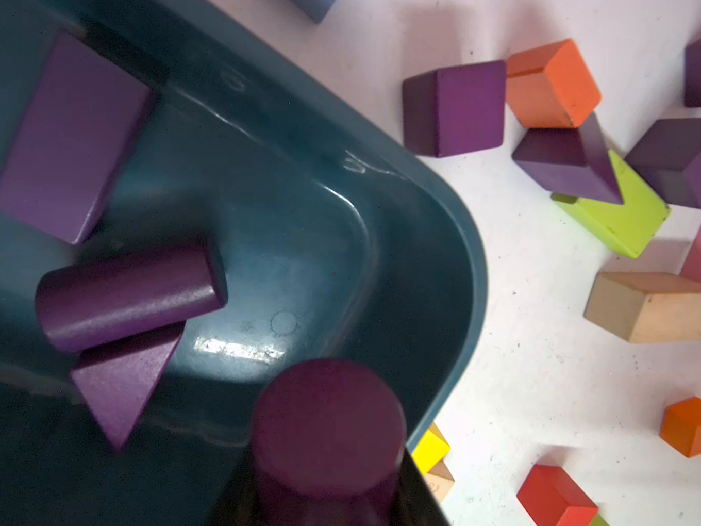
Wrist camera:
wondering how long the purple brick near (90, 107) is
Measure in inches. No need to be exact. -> 2
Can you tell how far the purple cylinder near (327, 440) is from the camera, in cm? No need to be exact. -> 6
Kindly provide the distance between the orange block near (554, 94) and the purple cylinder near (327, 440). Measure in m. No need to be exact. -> 0.15
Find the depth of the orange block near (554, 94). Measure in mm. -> 136
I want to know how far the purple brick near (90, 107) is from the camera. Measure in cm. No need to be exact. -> 11
